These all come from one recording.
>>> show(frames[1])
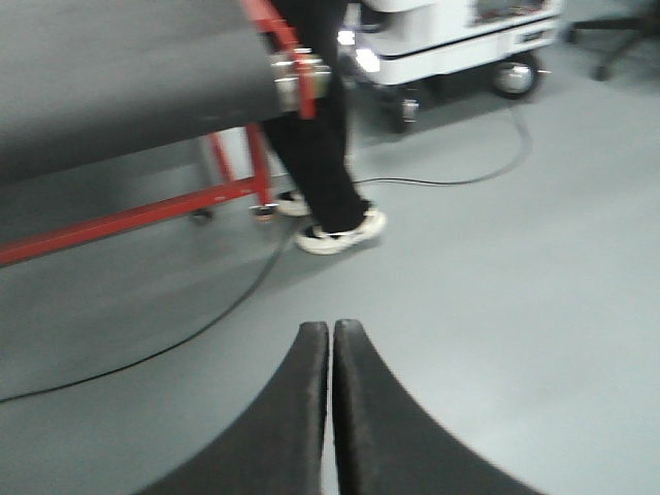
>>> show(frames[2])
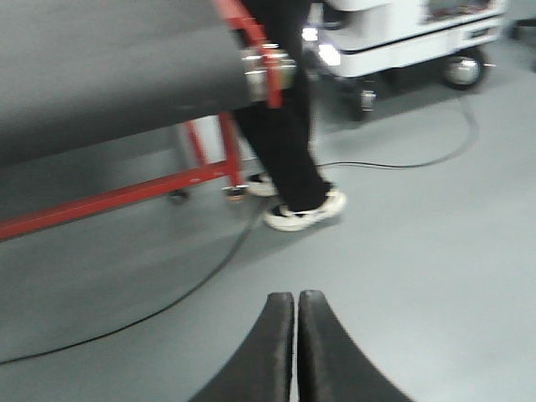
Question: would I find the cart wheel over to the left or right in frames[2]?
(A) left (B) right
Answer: B

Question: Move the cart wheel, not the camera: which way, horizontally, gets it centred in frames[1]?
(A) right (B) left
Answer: B

